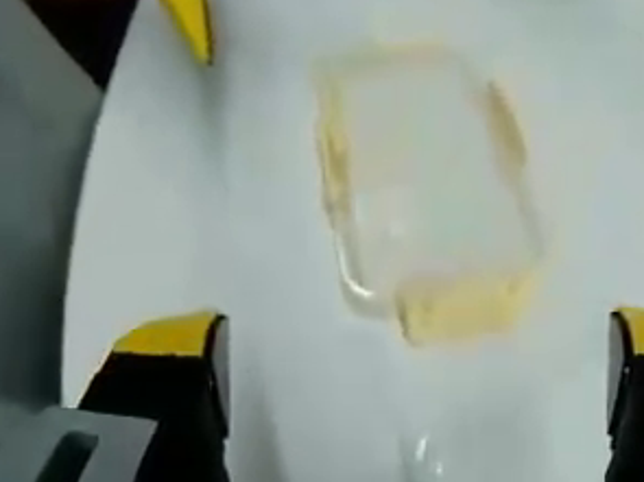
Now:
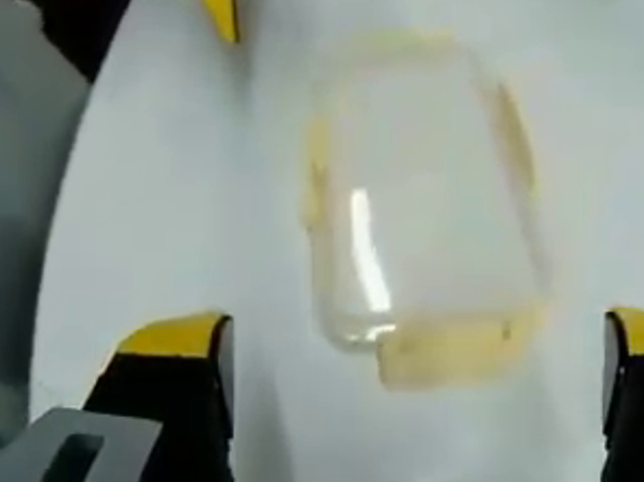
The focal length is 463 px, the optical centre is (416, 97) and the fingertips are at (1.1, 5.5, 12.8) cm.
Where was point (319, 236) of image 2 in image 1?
[341, 215]
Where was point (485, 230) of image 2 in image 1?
[486, 208]
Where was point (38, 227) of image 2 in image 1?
[60, 235]
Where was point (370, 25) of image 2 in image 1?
[361, 33]
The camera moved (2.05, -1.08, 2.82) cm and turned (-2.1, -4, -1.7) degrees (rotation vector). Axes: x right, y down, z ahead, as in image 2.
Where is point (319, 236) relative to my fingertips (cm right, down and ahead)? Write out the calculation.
Match in image 1: (341, 215)
Lens distortion: small
Corrected for the turn = (341, 215) rotated by (2.1, 4, 1.7) degrees = (371, 194)
Shift in x = 371 - 319 = 52 px
Pixels from centre = 371 - 416 = -45 px
Depth = (focal length * move right - pixels from centre * move ahead) / shift = (463 * 2.05 - (-45) * 2.82) / 52 = (949.15 - (-126.9)) / 52 = 1076.05 / 52 = 20.7 cm
Right of the camera ~ -4.5 cm
Down from the camera ~ 6.6 cm
Offset = (right, down, depth) - fingertips = (-4.5, 6.6, 20.7) - (1.1, 5.5, 12.8) = (-5.6, 1.1, 7.9) cm
Between the fingers? no
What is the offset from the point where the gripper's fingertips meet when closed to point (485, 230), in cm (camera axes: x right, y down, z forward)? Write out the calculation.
Match in image 1: (486, 208)
Lens distortion: small
Corrected for the turn = (486, 208) rotated by (2.1, 4, 1.7) degrees = (516, 194)
Shift in y = 194 - 230 = -36 px
Pixels from centre = 194 - 97 = 97 px
Depth = (focal length * move down - pixels from centre * move ahead) / shift = (463 * (-1.08) - 97 * 2.82) / (-36) = (-500.04 - 273.54) / (-36) = -773.58 / (-36) = 21.5 cm
Right of the camera ~ 3.4 cm
Down from the camera ~ 6.4 cm
Offset = (right, down, depth) - fingertips = (3.4, 6.4, 21.5) - (1.1, 5.5, 12.8) = (2.3, 0.9, 8.7) cm
Between the fingers? no
